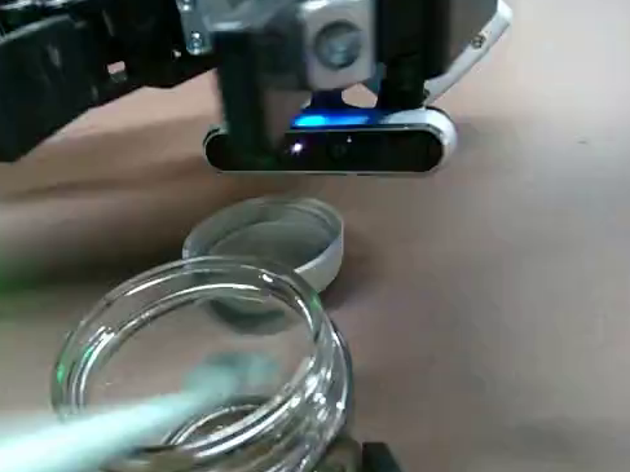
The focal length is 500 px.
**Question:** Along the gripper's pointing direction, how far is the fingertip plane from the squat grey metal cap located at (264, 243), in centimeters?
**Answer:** 13.1 cm.

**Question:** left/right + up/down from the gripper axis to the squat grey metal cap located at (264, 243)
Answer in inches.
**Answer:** The gripper should go 0.7 in to the right and 2.2 in up.

